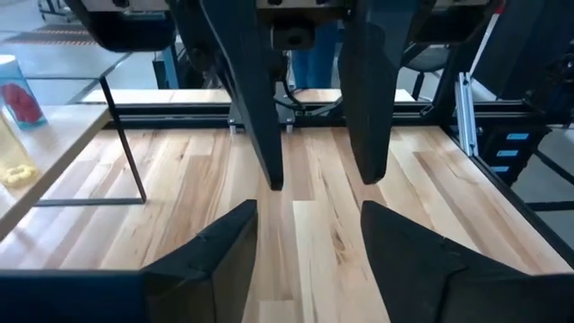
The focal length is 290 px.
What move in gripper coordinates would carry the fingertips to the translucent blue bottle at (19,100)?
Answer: left 254 mm, up 21 mm and forward 166 mm
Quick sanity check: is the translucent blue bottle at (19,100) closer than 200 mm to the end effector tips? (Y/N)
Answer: N
